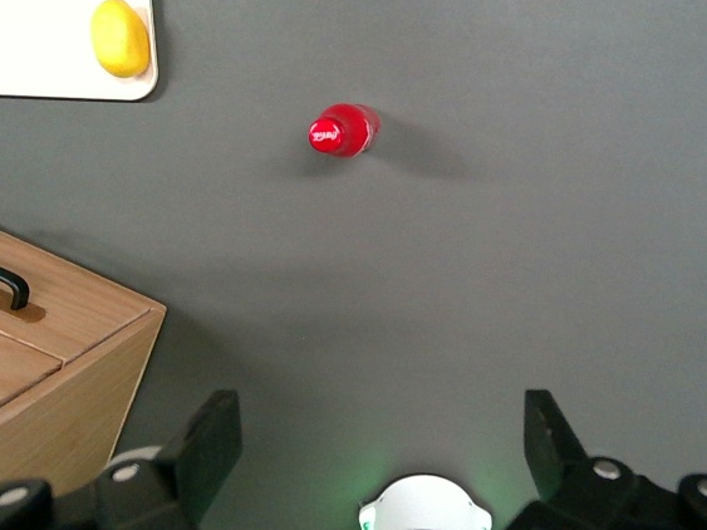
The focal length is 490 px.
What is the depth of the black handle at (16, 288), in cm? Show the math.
True span ≈ 4.1 cm
Edge pixels: (9, 270), (23, 306)
Span in pixels = √((23 - 9)² + (306 - 270)²) = 39 px
Distance from the camera = focal length × true span / span in pixels = 490 × 4.1 / 39 = 51.5 cm
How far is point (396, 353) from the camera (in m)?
0.65
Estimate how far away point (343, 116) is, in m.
0.43
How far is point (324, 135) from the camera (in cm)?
39.3
